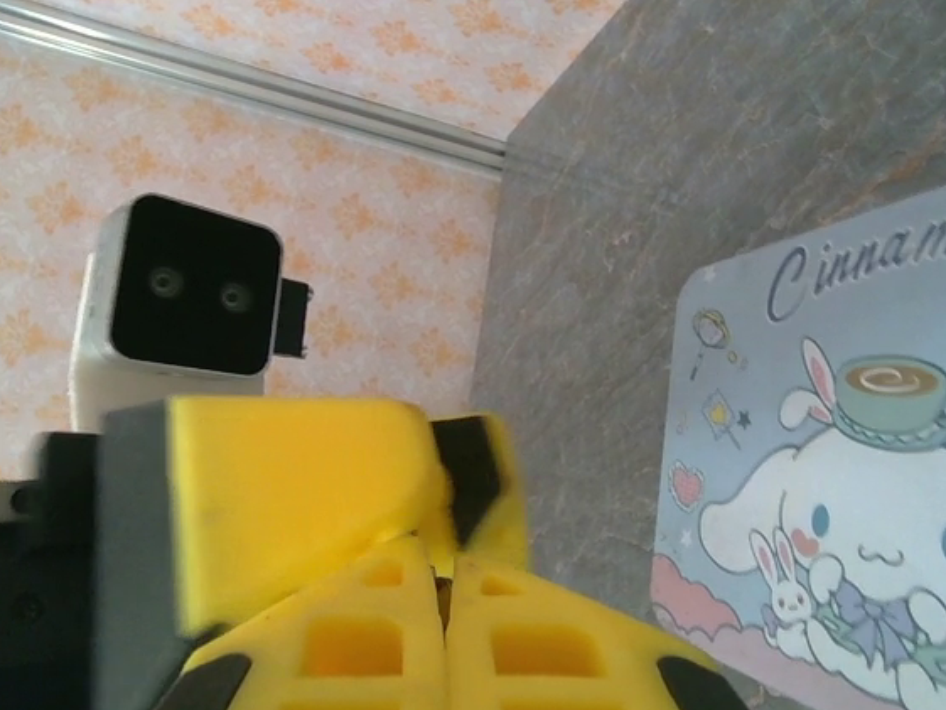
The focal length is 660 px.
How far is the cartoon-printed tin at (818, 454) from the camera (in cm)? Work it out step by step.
True size ~ 12.7 cm
Endpoints: (818, 230), (818, 709)
Apparent size = 709 - 230 = 479 px
Depth = focal length * true size / apparent size = 660 * 12.7 / 479 = 17.5 cm
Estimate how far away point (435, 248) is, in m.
0.807
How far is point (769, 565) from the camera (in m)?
0.185
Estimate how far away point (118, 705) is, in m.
0.096
